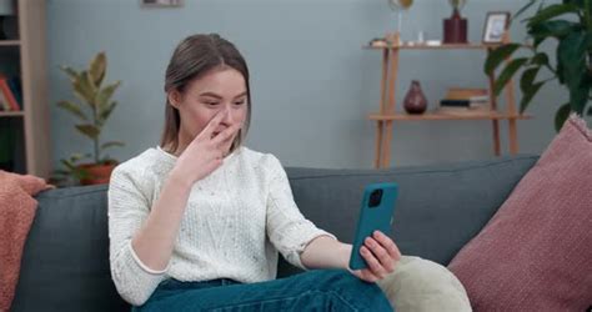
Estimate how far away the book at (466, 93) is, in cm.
394.9
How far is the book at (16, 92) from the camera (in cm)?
393.2
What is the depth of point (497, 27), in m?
3.930
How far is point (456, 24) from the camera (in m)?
3.906
